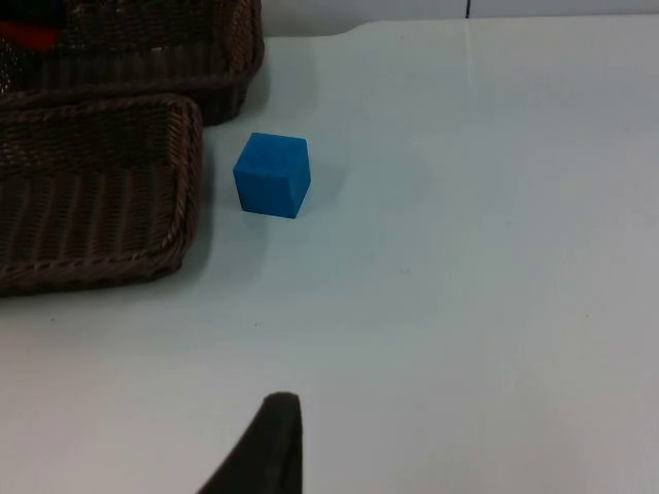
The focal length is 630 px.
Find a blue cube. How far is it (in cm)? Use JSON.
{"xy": [271, 170], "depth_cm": 50.6}
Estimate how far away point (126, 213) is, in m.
0.54
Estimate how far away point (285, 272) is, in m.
0.50
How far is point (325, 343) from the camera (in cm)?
45.5
